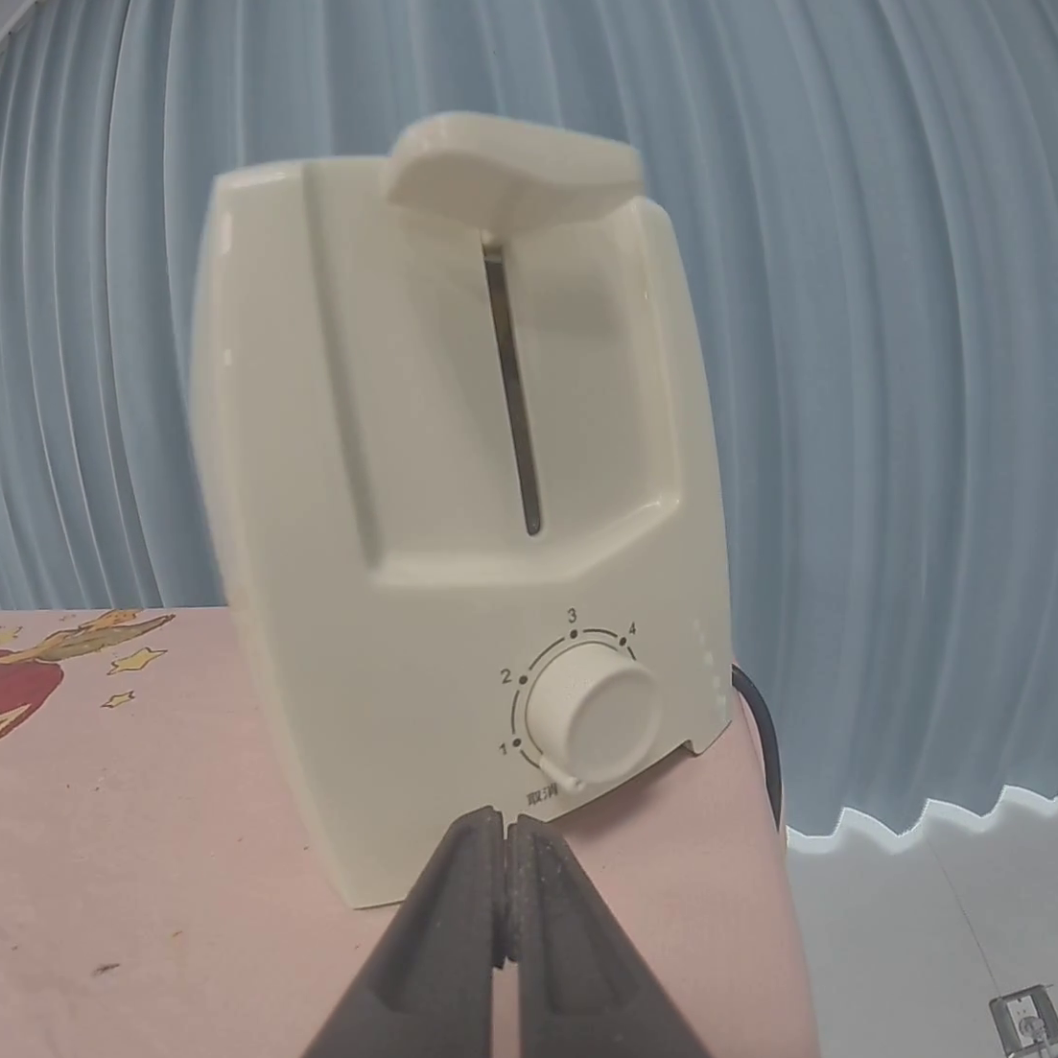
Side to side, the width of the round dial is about 1.2 in.
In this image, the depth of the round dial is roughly 3.9 in.
